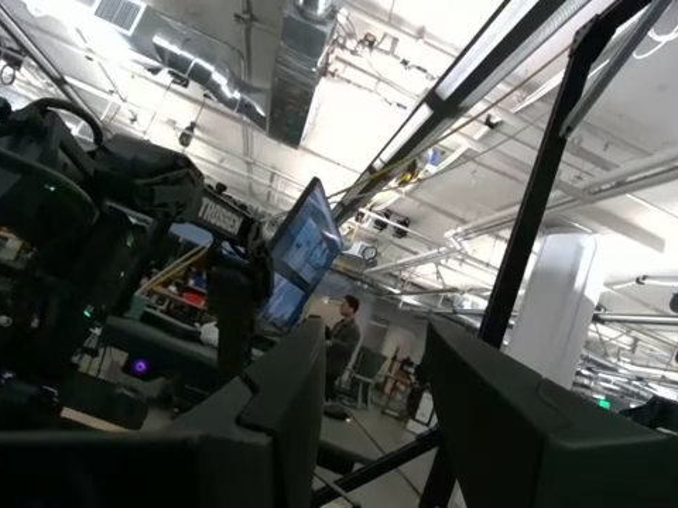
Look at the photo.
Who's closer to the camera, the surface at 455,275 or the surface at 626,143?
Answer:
The surface at 626,143.
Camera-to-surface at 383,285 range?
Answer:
16.7 feet.
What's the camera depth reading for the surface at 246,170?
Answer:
16.1 feet.
